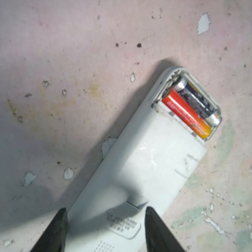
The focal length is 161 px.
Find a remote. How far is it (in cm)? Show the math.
Pixel: (143, 168)
Endpoints: (110, 149), (176, 195)
Apparent span = sqrt((176 - 110)**2 + (195 - 149)**2) = 80 px
Real span ~ 5.2 cm
Depth = focal length * real span / apparent span = 161 * 5.2 / 80 = 10.5 cm
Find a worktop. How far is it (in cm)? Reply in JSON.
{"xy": [6, 64], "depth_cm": 8.4}
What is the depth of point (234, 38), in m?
0.12
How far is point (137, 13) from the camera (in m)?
0.10
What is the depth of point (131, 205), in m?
0.10
